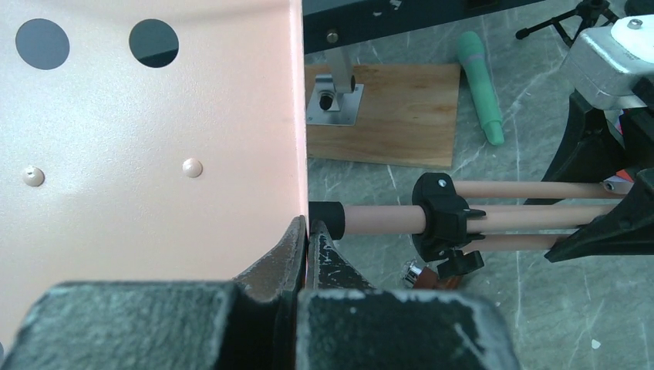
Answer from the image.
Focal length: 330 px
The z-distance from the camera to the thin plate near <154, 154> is 15.4 cm.
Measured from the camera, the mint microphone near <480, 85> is 55.6 cm away.
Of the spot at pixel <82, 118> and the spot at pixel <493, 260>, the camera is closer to the spot at pixel <82, 118>.
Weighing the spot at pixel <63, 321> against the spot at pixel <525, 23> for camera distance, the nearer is the spot at pixel <63, 321>.
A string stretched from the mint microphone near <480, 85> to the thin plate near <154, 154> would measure 54.8 cm.
